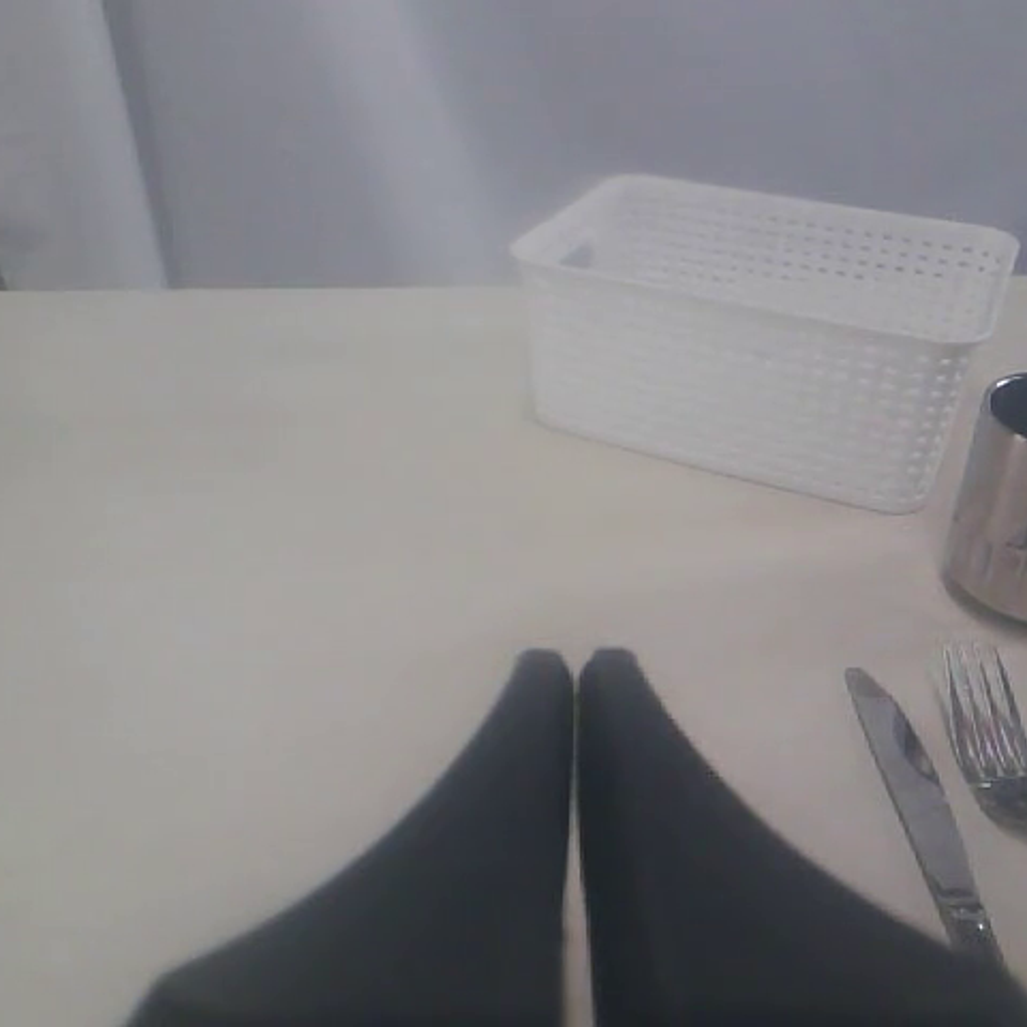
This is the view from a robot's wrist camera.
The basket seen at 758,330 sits 44.7 centimetres from the camera.
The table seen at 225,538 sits 45.8 centimetres from the camera.
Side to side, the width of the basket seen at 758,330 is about 19.8 centimetres.
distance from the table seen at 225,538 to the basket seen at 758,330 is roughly 24.6 centimetres
